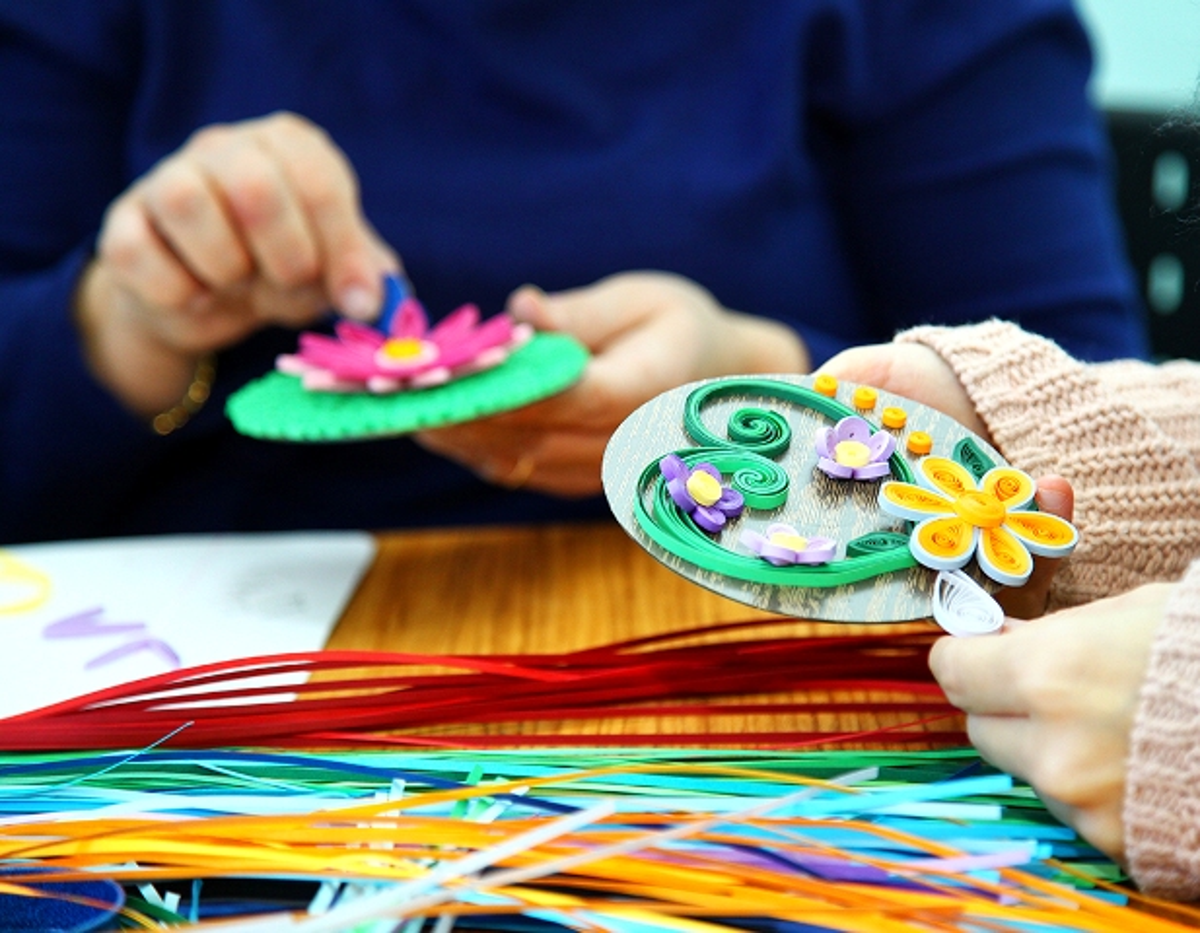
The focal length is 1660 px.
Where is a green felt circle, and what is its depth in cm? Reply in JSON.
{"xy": [405, 409], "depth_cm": 52.6}
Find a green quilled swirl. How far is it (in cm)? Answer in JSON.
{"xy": [759, 488], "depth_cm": 42.6}
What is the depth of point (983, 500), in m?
0.420
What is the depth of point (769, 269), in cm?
70.0
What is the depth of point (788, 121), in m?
0.682
